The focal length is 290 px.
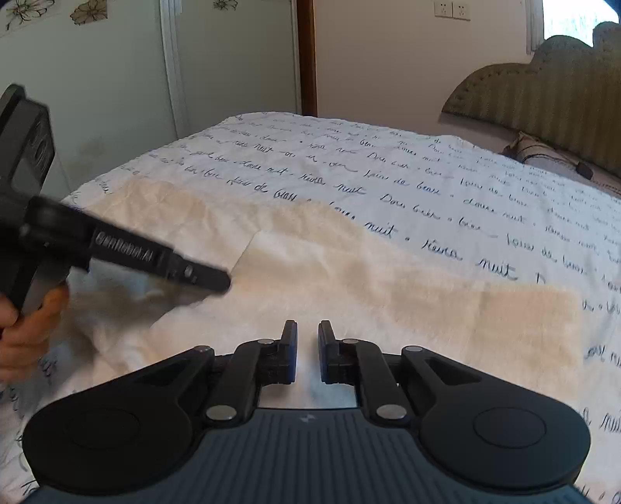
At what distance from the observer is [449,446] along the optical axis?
0.141 feet

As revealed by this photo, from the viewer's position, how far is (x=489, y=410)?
0.05 meters

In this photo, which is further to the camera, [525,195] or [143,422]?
[525,195]

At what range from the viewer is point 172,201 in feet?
1.05

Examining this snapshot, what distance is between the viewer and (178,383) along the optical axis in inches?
2.52

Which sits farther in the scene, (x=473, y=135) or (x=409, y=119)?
(x=409, y=119)

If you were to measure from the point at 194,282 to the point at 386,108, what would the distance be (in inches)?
57.00

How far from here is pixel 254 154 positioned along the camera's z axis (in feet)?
1.57

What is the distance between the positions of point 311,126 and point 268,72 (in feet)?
2.84

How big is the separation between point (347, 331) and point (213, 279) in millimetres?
84

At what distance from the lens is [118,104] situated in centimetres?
68.3

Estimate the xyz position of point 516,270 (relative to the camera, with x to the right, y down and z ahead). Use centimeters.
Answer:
(20.2, 0.9, 22.9)

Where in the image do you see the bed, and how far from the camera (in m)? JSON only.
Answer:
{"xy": [446, 186], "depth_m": 0.372}

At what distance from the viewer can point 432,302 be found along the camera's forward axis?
175 millimetres

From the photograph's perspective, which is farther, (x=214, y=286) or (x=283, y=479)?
(x=214, y=286)

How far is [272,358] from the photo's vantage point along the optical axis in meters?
0.09

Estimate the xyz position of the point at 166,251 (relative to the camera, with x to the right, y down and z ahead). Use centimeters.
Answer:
(-7.3, -0.5, 13.6)

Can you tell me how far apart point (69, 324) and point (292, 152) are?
420 millimetres
